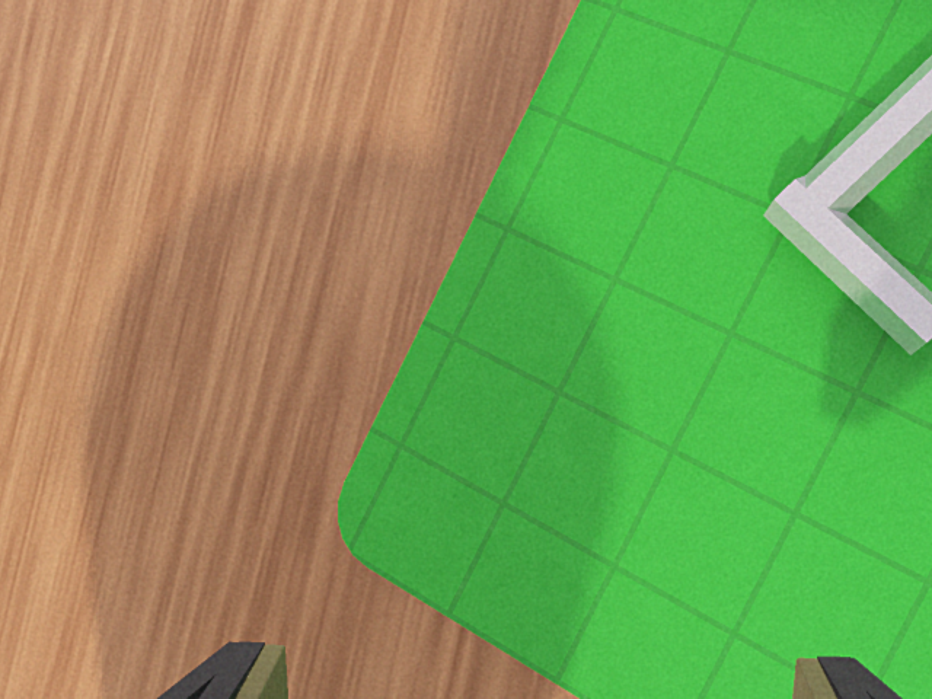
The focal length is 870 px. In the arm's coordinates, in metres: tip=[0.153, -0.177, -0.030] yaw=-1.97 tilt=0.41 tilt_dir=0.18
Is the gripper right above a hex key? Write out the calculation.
Hex key: pixel (881, 152)
Spot straight below the gripper: (599, 616)
Gap right in the picture ≈ 0.042 m
Gap up in the picture ≈ 0.071 m
Picture right, in the arm's axes = (cos(yaw), sin(yaw)) = (cos(-1.97), sin(-1.97)) = (-0.389, -0.921)
Picture up, in the arm's axes = (-sin(yaw), cos(yaw)) = (0.921, -0.389)
Move = gap right · picture right + gap up · picture up = 0.042 · (-0.389, -0.921) + 0.071 · (0.921, -0.389) = (0.049, -0.066) m
Target = tip + move = (0.153, -0.177) + (0.049, -0.066) = (0.202, -0.243) m
Length of the move = √(0.049² + (-0.066)²) = 0.082 m
Lined up (within 0.02 m)? 0.082 ≥ 0.02, so no
